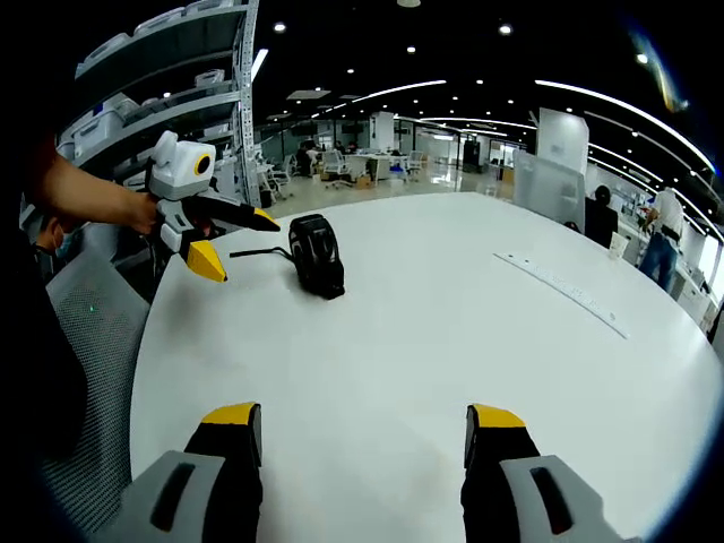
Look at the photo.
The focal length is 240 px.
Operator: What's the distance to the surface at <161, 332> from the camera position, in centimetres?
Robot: 22.5
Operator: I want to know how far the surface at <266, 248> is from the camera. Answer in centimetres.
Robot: 42.2
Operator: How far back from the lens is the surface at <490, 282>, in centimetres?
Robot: 30.7
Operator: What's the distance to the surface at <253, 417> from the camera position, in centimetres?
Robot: 8.2
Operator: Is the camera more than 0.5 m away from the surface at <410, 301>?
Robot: No.
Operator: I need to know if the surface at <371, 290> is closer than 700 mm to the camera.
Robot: Yes.
